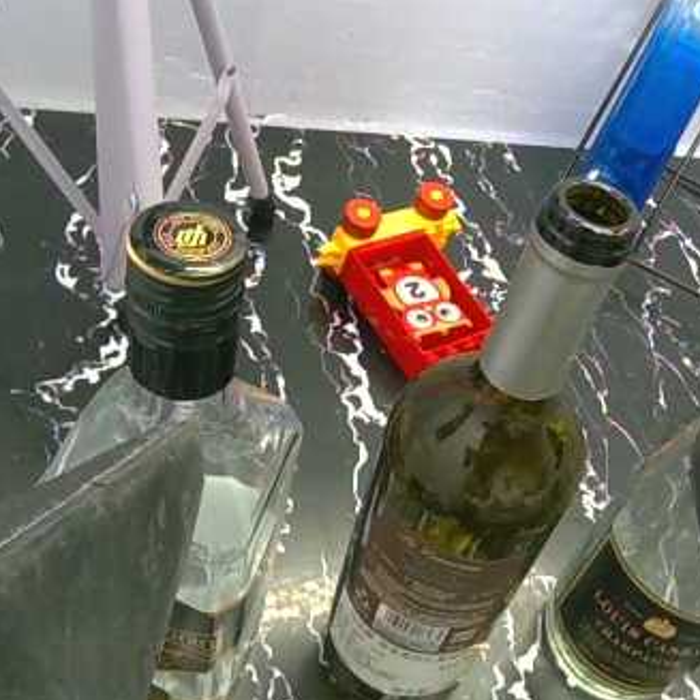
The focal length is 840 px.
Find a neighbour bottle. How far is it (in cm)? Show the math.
Location: (480, 463)
Endpoints: (389, 418), (579, 479)
Size in the image = √((579 - 389)² + (479 - 418)²) = 200 px
Physical size ≈ 7.0 cm
Distance = focal length × physical size / size in the image = 840 × 7.0 / 200 = 29.4 cm
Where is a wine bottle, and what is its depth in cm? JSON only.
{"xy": [632, 615], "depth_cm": 38.4}
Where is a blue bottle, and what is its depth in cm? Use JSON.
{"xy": [641, 131], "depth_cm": 68.2}
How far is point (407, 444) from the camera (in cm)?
29.1
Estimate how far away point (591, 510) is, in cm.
52.7
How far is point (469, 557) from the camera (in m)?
0.297
